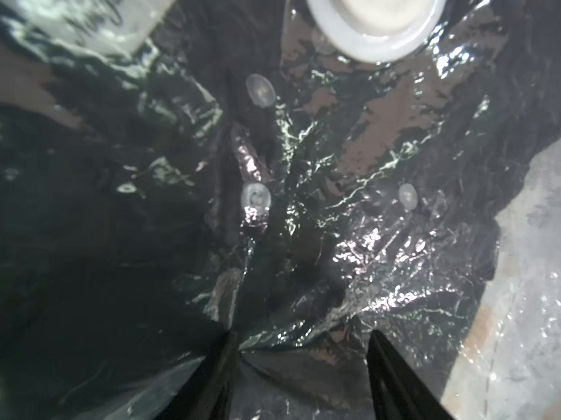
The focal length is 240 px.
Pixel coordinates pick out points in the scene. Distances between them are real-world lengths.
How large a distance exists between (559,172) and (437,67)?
0.159m

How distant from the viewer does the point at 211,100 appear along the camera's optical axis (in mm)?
70

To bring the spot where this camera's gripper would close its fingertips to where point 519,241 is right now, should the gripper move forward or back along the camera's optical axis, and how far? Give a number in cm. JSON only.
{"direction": "forward", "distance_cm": 5.9}

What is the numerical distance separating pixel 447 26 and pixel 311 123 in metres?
0.064

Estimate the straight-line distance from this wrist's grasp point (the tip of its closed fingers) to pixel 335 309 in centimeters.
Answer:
2.0

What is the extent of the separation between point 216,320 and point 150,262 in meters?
0.030

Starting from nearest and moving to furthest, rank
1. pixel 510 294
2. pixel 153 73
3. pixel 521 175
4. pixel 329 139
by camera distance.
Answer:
pixel 153 73 < pixel 329 139 < pixel 521 175 < pixel 510 294

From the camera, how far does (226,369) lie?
0.083m

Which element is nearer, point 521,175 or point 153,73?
point 153,73

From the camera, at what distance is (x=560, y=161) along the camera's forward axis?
6.05 inches

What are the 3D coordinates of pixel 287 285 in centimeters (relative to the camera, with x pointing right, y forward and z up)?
(0.3, 9.6, -2.9)

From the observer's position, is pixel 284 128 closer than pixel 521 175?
Yes

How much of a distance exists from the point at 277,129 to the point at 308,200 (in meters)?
0.027

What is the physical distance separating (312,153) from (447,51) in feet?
0.215

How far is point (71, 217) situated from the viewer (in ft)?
0.218

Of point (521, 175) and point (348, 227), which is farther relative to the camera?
point (521, 175)

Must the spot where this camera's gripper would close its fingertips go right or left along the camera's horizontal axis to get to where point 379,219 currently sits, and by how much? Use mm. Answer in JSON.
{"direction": "right", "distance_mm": 36}

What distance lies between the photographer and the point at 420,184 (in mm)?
99

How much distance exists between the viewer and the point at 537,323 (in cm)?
17.5

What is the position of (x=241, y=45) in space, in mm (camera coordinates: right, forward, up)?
(-11, 70, 45)

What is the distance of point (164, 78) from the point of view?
0.065m

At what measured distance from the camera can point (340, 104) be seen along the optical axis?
8.2 centimetres

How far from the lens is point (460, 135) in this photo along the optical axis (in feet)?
0.322

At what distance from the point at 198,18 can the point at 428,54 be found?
0.266 feet

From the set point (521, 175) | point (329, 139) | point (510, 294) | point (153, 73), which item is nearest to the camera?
point (153, 73)

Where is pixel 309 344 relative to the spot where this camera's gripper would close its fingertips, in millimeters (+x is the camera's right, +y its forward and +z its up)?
(5, 7, -5)

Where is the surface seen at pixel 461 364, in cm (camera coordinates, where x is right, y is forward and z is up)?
(12.7, 15.7, -10.2)
